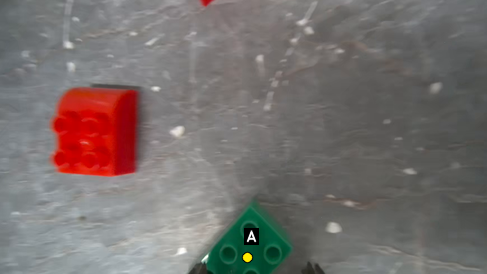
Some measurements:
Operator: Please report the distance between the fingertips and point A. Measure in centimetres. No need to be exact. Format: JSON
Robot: {"result_cm": 1}
